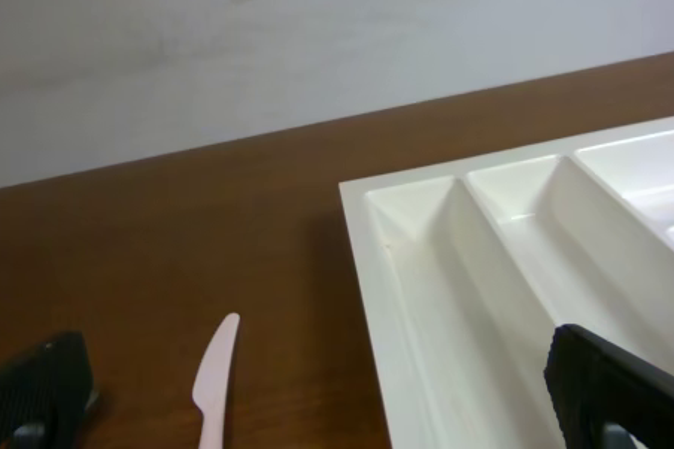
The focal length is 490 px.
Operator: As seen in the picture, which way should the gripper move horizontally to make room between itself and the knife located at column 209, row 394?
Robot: Right.
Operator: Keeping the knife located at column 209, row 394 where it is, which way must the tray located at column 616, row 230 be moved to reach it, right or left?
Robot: Left.
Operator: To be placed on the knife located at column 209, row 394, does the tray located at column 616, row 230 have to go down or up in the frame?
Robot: Down.
